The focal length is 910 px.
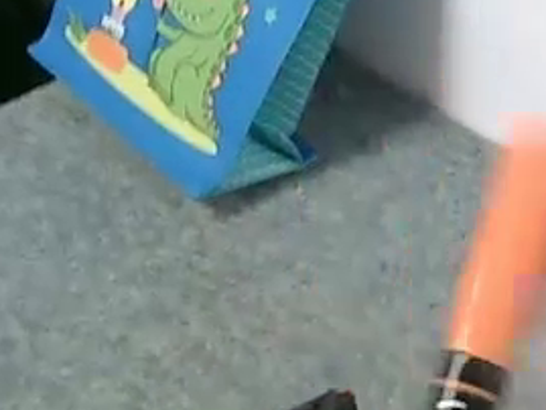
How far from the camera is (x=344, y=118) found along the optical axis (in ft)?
1.933

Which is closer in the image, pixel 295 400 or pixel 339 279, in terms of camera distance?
pixel 295 400

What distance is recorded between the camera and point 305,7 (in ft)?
1.622

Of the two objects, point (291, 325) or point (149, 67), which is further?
point (149, 67)

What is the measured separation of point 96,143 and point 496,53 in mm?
252

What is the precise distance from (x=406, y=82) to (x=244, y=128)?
145 millimetres

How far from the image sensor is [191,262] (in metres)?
0.507

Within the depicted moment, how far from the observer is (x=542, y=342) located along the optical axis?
0.434 metres

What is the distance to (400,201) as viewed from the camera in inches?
20.65

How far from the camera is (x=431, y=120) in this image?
1.900 ft

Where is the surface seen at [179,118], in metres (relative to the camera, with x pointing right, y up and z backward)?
(-0.052, 0.049, -0.544)

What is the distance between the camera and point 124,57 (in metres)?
0.584

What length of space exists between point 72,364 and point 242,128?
150mm

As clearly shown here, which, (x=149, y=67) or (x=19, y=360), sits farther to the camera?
(x=149, y=67)

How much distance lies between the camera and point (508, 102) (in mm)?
535

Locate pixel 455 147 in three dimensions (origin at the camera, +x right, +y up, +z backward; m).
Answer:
(0.111, 0.036, -0.556)

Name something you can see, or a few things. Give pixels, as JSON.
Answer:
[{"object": "pen", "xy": [482, 287]}]

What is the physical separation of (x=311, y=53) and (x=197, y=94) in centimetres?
7.2
